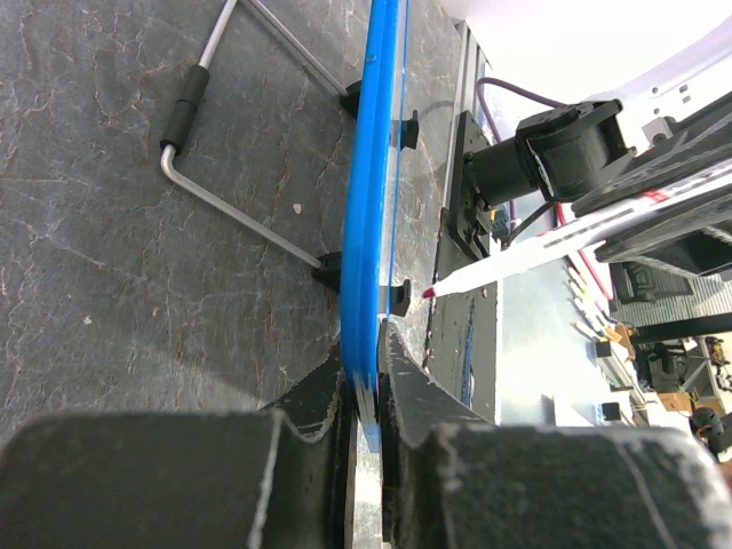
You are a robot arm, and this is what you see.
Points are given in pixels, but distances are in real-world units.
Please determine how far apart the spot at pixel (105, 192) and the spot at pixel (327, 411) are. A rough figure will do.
~15 cm

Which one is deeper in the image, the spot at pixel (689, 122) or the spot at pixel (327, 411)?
The spot at pixel (689, 122)

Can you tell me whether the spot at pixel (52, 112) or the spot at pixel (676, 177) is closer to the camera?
The spot at pixel (676, 177)

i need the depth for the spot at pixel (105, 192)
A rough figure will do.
~18 cm

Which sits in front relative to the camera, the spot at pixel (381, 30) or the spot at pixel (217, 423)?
The spot at pixel (217, 423)

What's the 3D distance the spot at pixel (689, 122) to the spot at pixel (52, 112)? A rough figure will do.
~27 cm

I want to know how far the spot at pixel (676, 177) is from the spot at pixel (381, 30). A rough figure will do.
~12 cm

